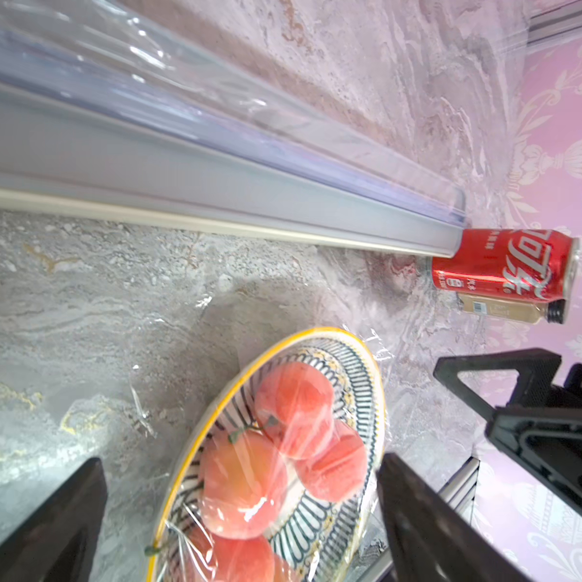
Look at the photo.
In the wrist view, how should the gripper be shifted to sit in line with the plate at (316, 532)?
Answer:
right by 2.3 inches, then down by 7.7 inches
How much space is there between your fingertips and the red can at (504, 263)?
Answer:
roughly 13.2 inches
Where does the plastic wrap at (270, 498) sit laterally compared with the fingertips?
Answer:
right by 0.5 inches
